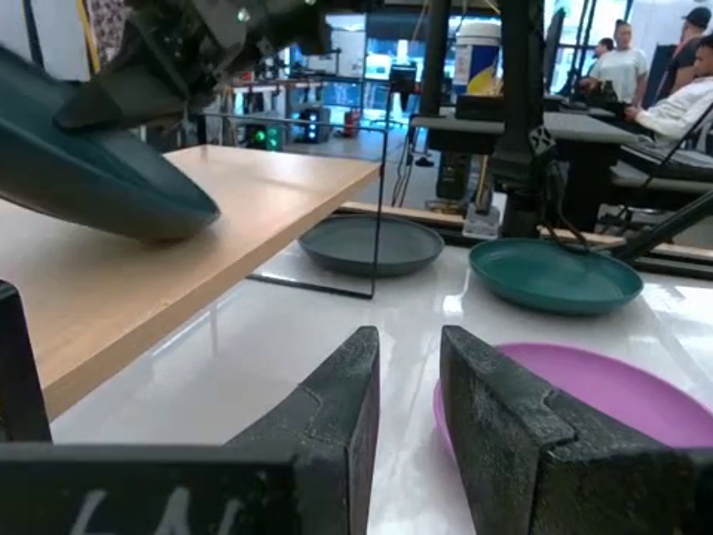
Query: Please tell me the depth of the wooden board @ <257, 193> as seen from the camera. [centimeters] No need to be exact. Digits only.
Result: 35
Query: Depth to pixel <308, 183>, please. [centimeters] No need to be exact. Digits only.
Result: 39
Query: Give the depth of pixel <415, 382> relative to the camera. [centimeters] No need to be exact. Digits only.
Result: 39
